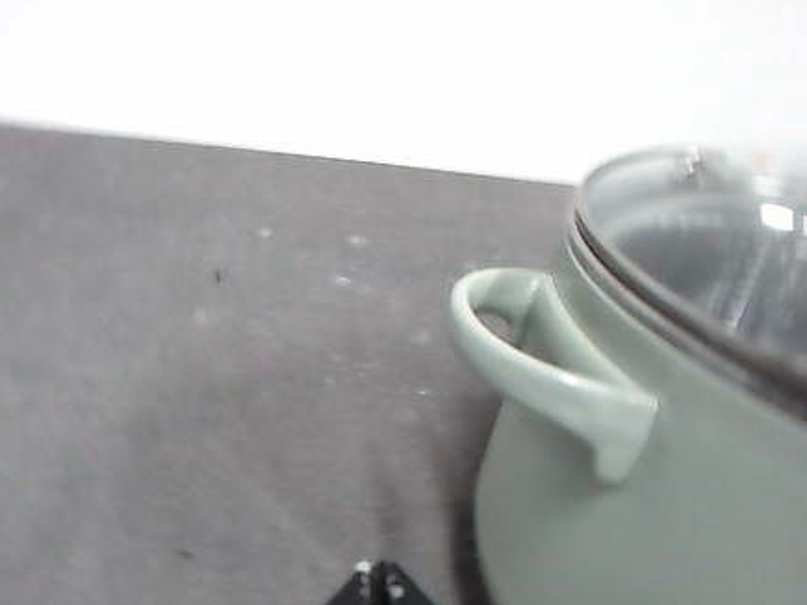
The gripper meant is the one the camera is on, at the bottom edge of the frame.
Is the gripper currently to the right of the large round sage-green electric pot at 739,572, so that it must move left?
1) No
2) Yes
1) No
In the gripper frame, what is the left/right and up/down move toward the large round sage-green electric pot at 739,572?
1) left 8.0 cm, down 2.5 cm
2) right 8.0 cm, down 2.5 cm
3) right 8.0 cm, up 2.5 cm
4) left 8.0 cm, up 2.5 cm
2) right 8.0 cm, down 2.5 cm
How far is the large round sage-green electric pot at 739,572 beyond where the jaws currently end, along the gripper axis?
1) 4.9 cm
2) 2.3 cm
1) 4.9 cm
